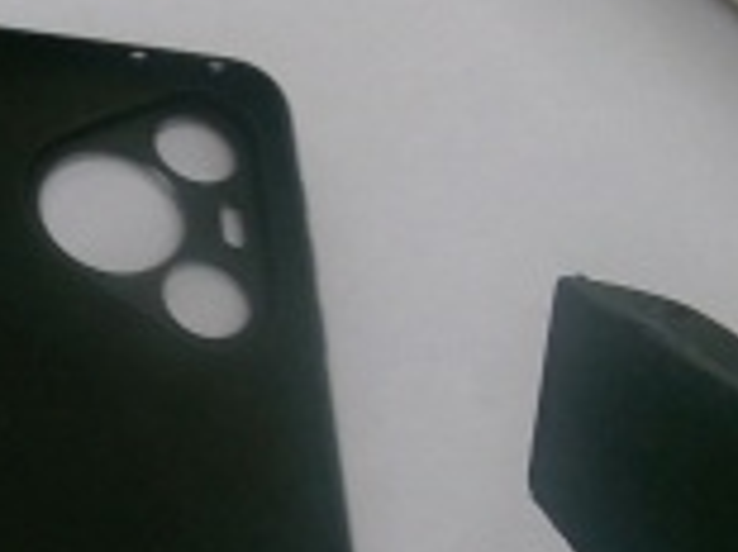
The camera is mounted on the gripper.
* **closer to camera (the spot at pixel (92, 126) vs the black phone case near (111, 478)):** The black phone case near (111, 478).
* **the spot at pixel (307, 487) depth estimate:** 184 mm.
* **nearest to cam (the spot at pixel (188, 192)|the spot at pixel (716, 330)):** The spot at pixel (716, 330).
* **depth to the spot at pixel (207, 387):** 185 mm.
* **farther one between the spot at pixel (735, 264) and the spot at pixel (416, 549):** The spot at pixel (735, 264).
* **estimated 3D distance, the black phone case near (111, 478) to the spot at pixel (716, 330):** 104 mm.
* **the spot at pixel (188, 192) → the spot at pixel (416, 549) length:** 82 mm.
